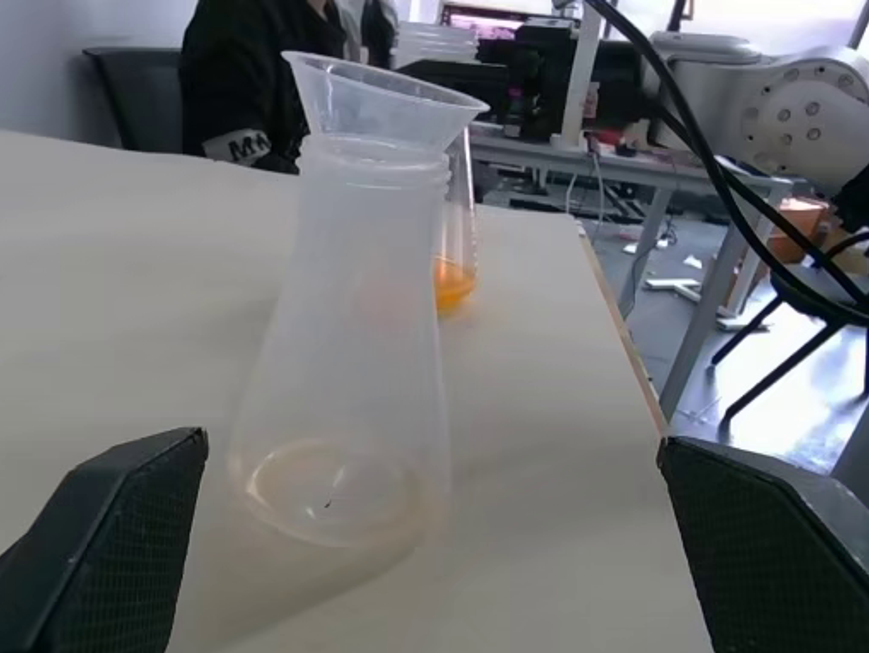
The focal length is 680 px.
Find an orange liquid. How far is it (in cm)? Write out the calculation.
Location: (453, 281)
Opposite edges: (454, 262), (454, 310)
Size in pixels = 310 - 262 = 48 px
Actual size ~ 3.2 cm
Distance from the camera = focal length * actual size / size in pixels = 680 * 3.2 / 48 = 45.3 cm
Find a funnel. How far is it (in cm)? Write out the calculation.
Location: (350, 98)
Opposite edges: (299, 91), (469, 123)
Size in pixels = sqrt((469 - 299)**2 + (123 - 91)**2) = 173 px
Actual size ~ 4.8 cm
Distance from the camera = focal length * actual size / size in pixels = 680 * 4.8 / 173 = 18.9 cm
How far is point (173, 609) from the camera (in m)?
0.086
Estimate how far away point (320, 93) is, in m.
0.182
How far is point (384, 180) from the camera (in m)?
0.188
